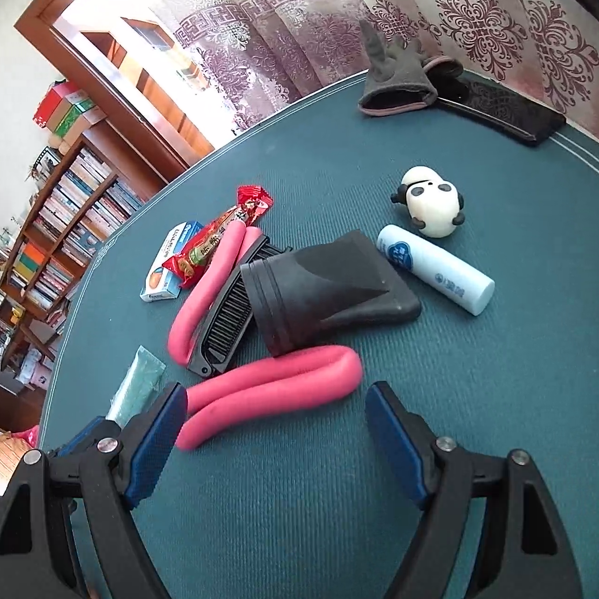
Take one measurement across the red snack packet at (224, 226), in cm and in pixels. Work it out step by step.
Real size ≈ 10.8 cm
Edge pixels: (177, 275), (263, 188)
Size in the image = √((263 - 177)² + (275 - 188)²) = 122 px
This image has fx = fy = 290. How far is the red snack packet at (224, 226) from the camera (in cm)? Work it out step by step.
Distance = focal length × real size / size in the image = 290 × 10.8 / 122 = 25.7 cm
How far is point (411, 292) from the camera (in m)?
0.128
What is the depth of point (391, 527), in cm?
8.4
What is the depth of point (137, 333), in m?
0.270
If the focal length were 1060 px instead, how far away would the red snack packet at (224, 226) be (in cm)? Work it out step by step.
Distance = focal length × real size / size in the image = 1060 × 10.8 / 122 = 93.8 cm
